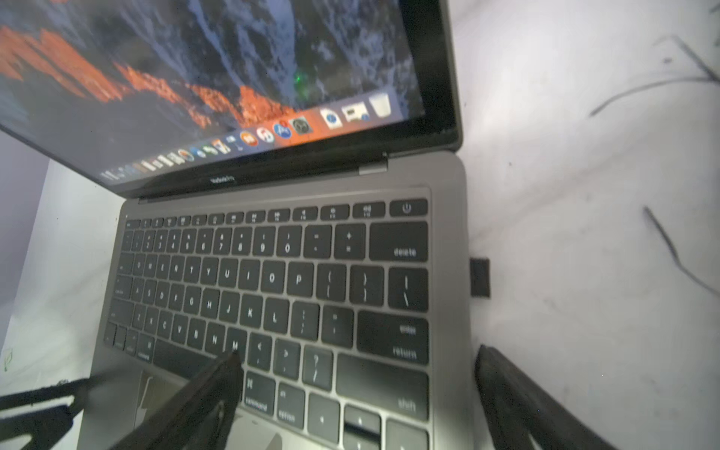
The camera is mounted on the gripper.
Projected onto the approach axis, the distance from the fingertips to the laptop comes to 6 cm.
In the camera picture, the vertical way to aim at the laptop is up.
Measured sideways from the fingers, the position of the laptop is 4 cm to the left.
